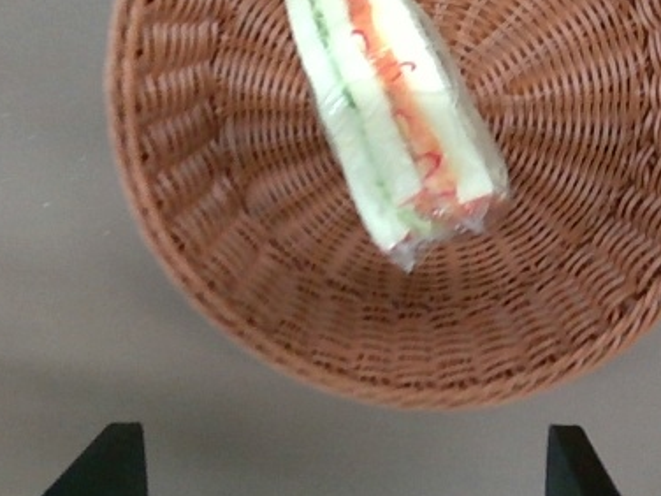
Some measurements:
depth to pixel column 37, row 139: 38.9 centimeters.
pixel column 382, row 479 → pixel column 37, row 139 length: 28.7 centimeters.
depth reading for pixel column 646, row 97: 31.7 centimeters.
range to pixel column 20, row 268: 41.9 centimeters.
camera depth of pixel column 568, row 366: 32.9 centimeters.
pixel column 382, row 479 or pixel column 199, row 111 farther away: Pixel column 382, row 479.
